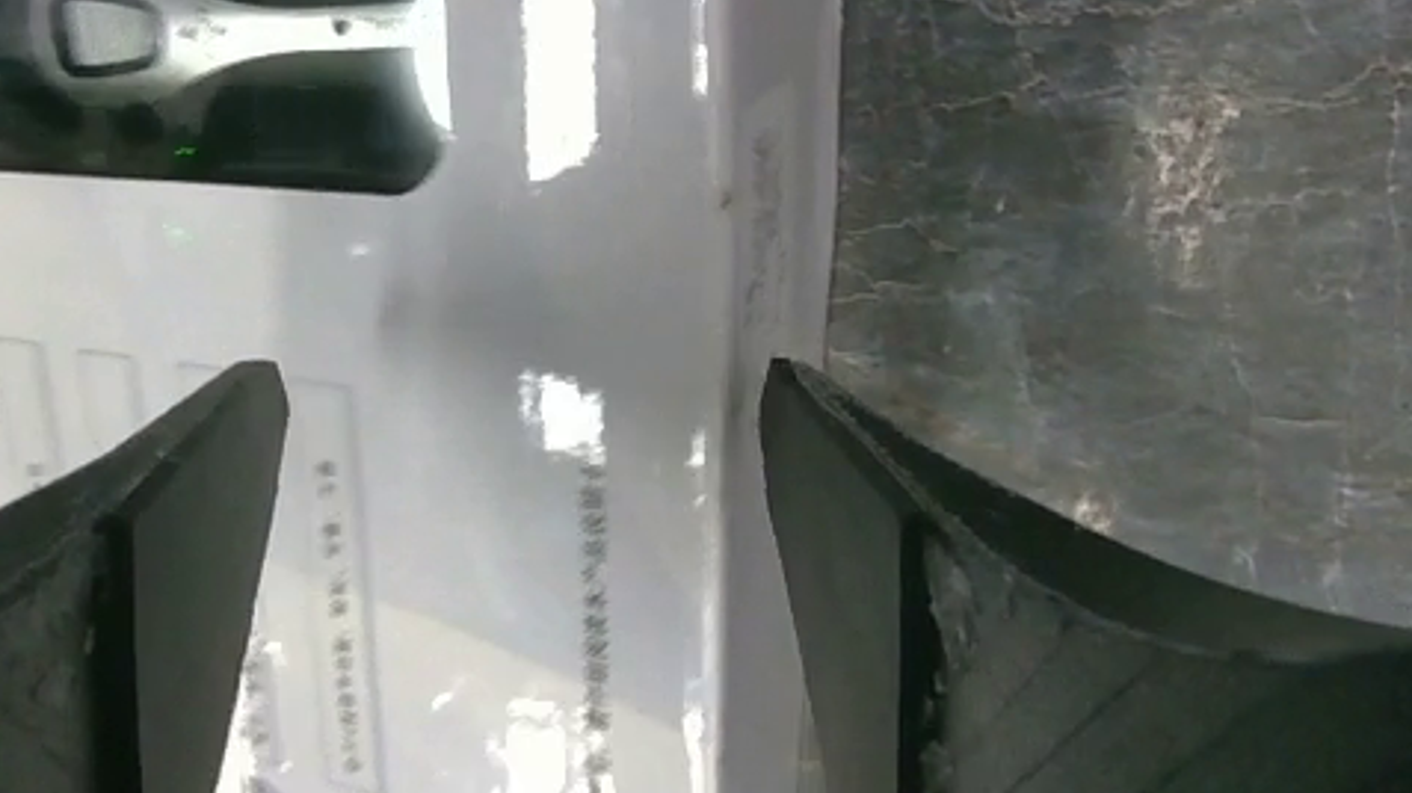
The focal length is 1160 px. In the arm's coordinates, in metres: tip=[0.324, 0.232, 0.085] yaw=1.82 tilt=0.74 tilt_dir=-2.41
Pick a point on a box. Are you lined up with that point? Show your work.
Box: pixel (543, 261)
Going straight down, the gripper lands at: (548, 370)
Gap right in the picture ~ 0.000 m
Gap up in the picture ~ 0.016 m
Picture right, in the arm's axes = (cos(yaw), sin(yaw)) = (cos(1.82), sin(1.82)) = (-0.247, 0.969)
Picture up, in the arm's axes = (-sin(yaw), cos(yaw)) = (-0.969, -0.247)
Move = gap right * picture right + gap up * picture up = 0.000 * (-0.247, 0.969) + 0.016 * (-0.969, -0.247) = (-0.016, -0.004) m
Target = tip + move = (0.324, 0.232) + (-0.016, -0.004) = (0.308, 0.228) m
Length of the move = sqrt((-0.016)**2 + (-0.004)**2) = 0.016 m
Lined up (within 0.02 m)? 0.016 < 0.02, so yes
